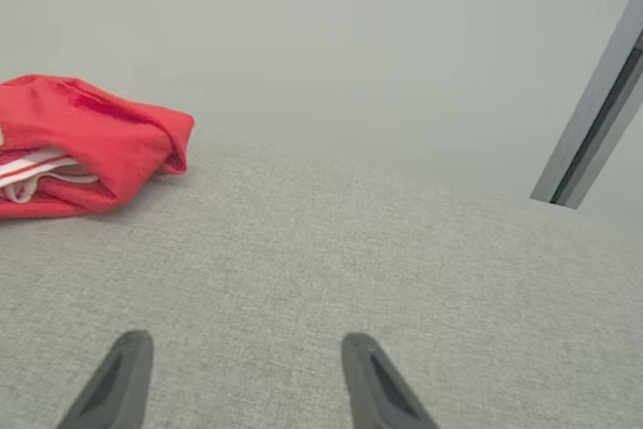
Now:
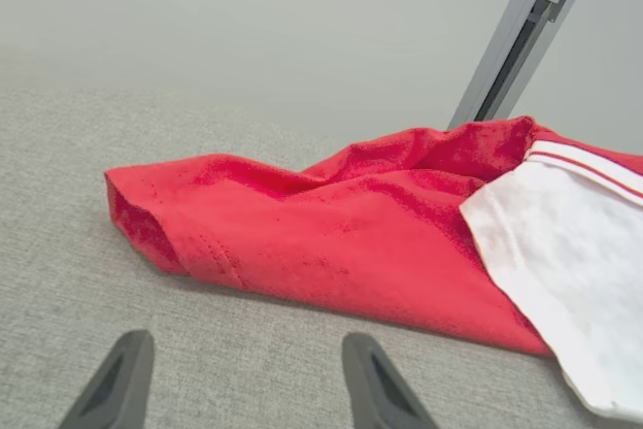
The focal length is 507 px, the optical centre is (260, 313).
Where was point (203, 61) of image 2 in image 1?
[297, 108]
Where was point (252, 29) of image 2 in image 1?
[346, 76]
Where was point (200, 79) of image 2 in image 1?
[294, 126]
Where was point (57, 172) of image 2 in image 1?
[190, 232]
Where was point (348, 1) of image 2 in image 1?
[442, 44]
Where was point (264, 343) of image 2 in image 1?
hidden
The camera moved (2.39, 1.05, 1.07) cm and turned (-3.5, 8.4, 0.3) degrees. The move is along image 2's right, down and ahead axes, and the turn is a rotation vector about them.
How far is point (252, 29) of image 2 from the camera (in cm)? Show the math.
Match in image 1: (346, 76)
Lens distortion: small
Corrected for the turn = (346, 76) rotated by (3.5, -8.4, -0.3) degrees = (271, 40)
Disparity in x = 271 − 252 = 19 px
Pixels from centre = 271 − 260 = 11 px
Depth = (focal length × move right − pixels from centre × move ahead) ÷ disparity = (507 × 2.39 − 11 × 1.07) ÷ 19 = (1211.73 − 11.77) ÷ 19 = 1199.96 ÷ 19 = 63.2 cm
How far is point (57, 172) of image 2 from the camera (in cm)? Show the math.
Match in image 1: (190, 232)
Lens distortion: small
Corrected for the turn = (190, 232) rotated by (3.5, -8.4, -0.3) degrees = (110, 197)
Disparity in x = 110 − 57 = 53 px
Pixels from centre = 110 − 260 = -150 px
Depth = (focal length × move right − pixels from centre × move ahead) ÷ disparity = (507 × 2.39 − (-150) × 1.07) ÷ 53 = (1211.73 − (-160.5)) ÷ 53 = 1372.23 ÷ 53 = 25.9 cm
